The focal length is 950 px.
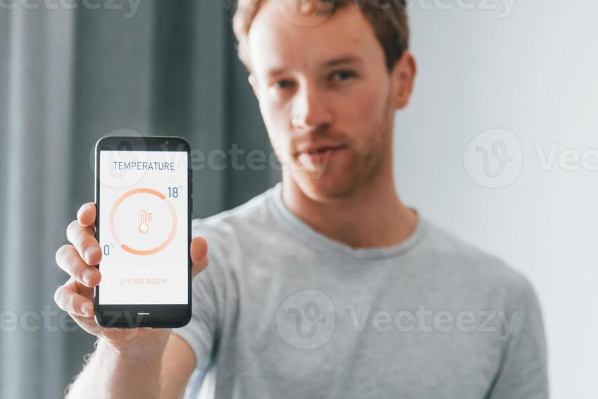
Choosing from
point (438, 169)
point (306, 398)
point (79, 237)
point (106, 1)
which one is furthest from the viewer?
point (438, 169)

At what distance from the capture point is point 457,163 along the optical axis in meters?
2.01

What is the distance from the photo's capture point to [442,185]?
6.68 feet

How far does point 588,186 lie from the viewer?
6.02 ft

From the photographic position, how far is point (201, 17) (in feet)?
6.23

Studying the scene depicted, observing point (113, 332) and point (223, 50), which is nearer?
point (113, 332)

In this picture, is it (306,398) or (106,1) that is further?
(106,1)

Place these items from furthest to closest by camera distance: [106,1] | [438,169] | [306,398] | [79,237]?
[438,169], [106,1], [306,398], [79,237]

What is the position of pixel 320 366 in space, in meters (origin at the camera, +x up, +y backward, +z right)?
(-0.20, -1.11, 0.03)

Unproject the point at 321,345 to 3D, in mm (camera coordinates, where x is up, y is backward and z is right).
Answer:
(-172, -1124, 27)

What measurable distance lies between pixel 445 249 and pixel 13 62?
2.62 feet

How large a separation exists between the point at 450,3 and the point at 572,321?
71cm

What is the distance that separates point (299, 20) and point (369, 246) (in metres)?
0.30

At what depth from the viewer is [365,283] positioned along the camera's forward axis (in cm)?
118

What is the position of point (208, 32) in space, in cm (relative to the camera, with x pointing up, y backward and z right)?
(33, -191, -18)

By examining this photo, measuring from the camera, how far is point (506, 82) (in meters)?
1.93

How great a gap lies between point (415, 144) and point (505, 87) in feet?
0.81

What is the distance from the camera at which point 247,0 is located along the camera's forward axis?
1237 millimetres

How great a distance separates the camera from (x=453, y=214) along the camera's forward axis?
2.01 m

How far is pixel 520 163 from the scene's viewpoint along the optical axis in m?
1.91

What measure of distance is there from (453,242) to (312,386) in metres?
0.29

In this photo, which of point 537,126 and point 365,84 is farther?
point 537,126

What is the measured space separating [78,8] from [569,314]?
1090mm
